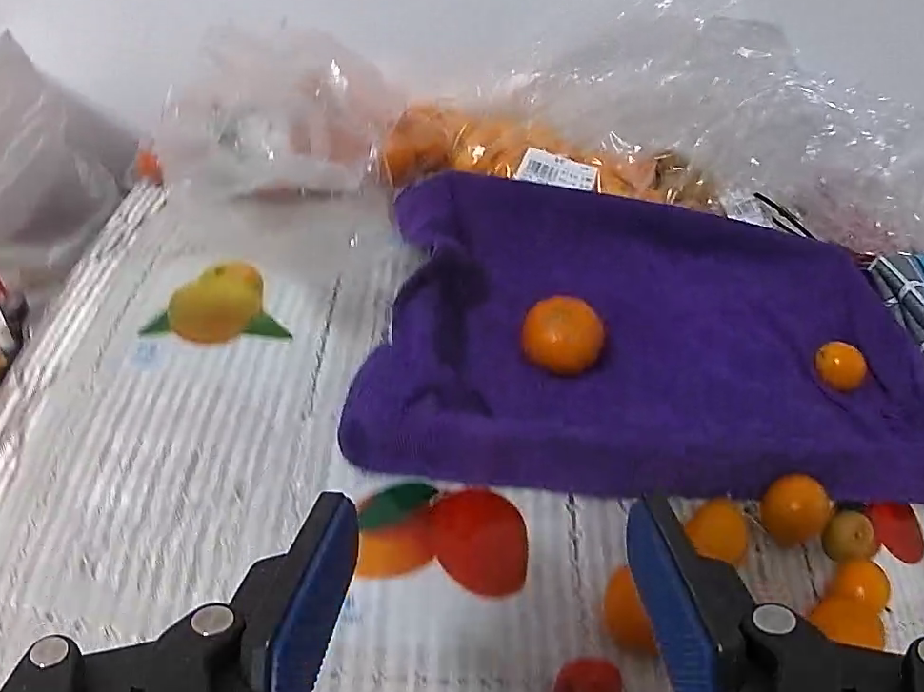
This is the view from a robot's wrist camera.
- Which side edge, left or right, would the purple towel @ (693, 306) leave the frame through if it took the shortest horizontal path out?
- right
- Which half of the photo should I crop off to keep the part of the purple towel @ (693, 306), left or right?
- left
